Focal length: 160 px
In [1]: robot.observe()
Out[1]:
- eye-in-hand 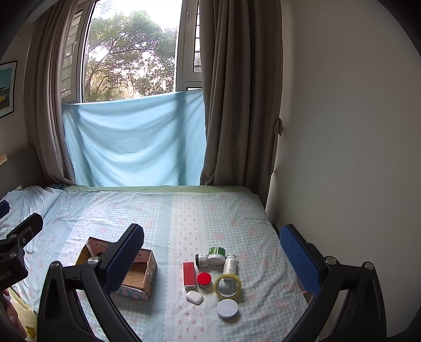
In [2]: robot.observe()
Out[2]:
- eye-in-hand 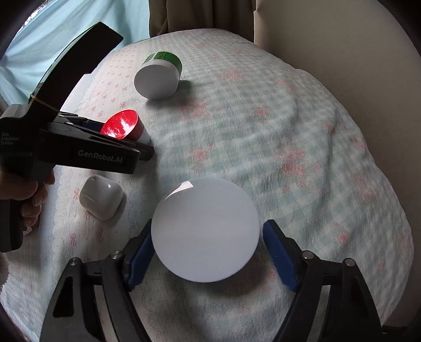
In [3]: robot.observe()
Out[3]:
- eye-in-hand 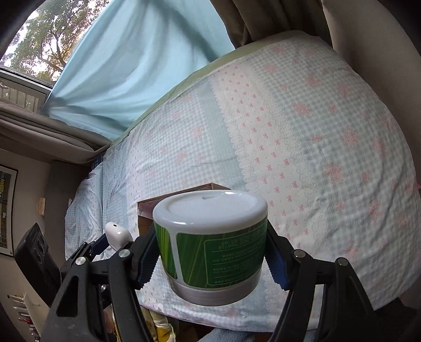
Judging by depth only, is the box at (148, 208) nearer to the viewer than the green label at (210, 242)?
no
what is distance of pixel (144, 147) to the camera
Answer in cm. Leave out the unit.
74.6
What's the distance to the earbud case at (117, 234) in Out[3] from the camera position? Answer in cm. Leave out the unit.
16.5
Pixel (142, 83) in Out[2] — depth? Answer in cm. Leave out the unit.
19.1
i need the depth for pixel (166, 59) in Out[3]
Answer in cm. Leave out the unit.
71.9
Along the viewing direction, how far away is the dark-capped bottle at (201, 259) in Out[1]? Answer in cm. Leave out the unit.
57.5
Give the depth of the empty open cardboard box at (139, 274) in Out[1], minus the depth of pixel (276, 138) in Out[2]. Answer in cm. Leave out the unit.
35.8
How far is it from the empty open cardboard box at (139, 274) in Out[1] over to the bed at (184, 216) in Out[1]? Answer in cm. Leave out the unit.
40.2
